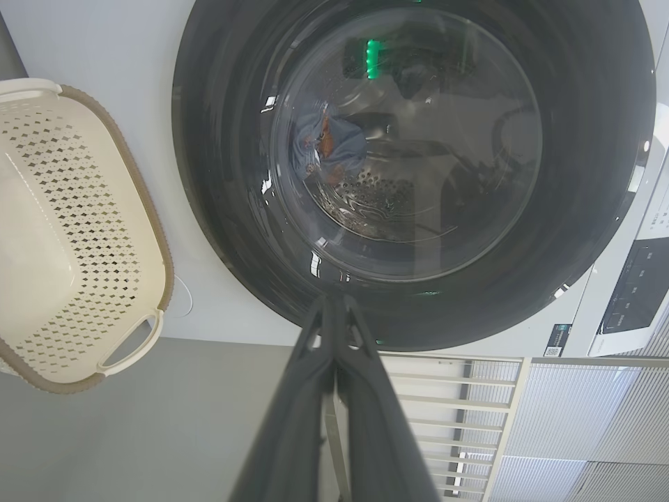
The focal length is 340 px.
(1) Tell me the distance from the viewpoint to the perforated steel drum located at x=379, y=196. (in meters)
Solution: Approximately 0.410 meters
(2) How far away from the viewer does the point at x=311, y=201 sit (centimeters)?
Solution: Approximately 43.0 centimeters
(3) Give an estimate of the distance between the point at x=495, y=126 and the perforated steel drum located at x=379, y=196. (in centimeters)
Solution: Approximately 14.6 centimeters
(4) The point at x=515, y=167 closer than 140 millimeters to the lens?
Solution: No
